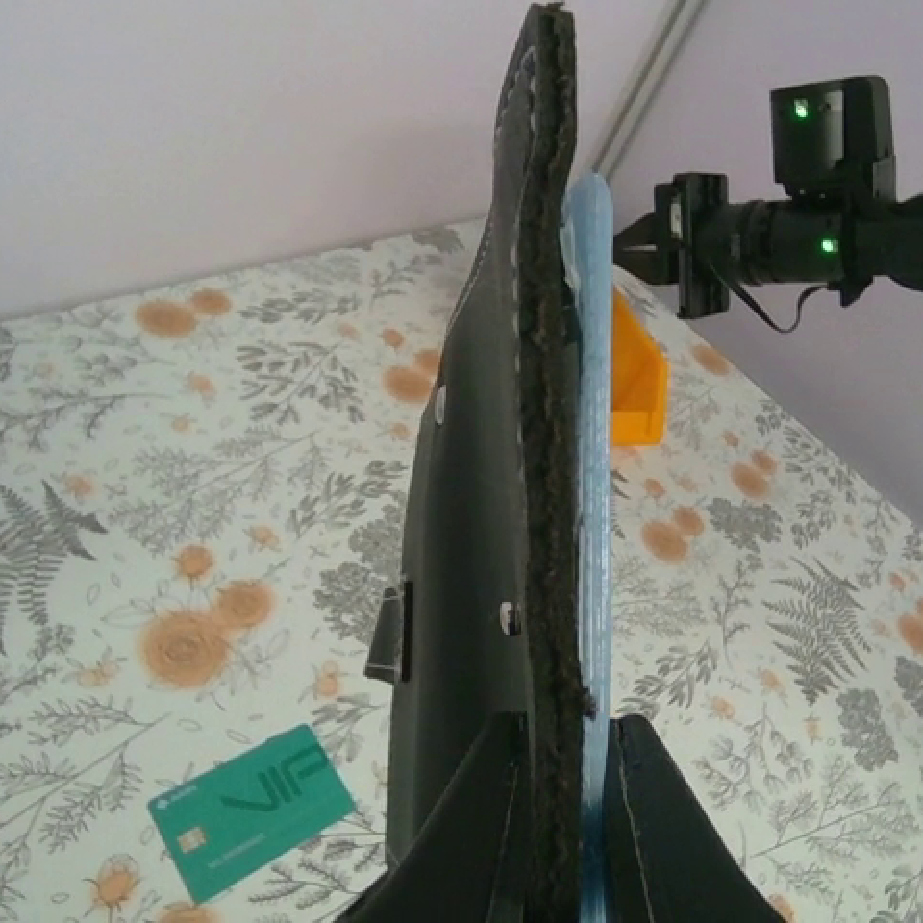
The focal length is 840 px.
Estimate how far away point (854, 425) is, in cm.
92.3
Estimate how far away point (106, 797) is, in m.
0.38
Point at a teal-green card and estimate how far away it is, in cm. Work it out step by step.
Position in the image: (260, 802)
Edges: (227, 762), (276, 858)
Span in the image = √((276 − 227)² + (858 − 762)²) = 108 px
Physical span ≈ 5.3 cm
Depth = focal length × physical span ÷ span in the image = 840 × 5.3 ÷ 108 = 41.2 cm
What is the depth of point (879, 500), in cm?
84.5
